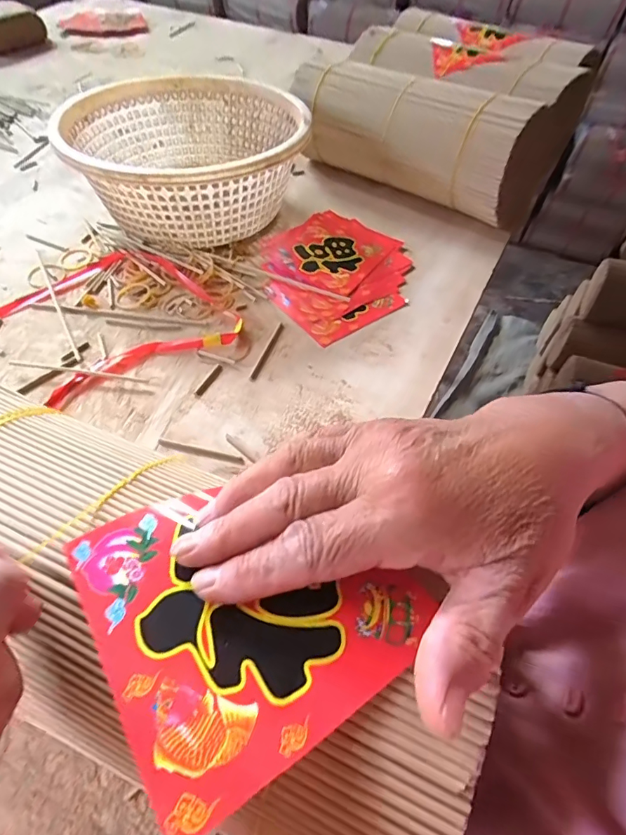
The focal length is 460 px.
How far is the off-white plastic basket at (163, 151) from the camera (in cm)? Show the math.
Edges: (48, 137), (309, 137)
Physical span ≈ 31.3 cm
Apparent span = 309 − 48 = 261 px
Depth = focal length × physical span / apparent span = 460 × 31.3 / 261 = 55.2 cm
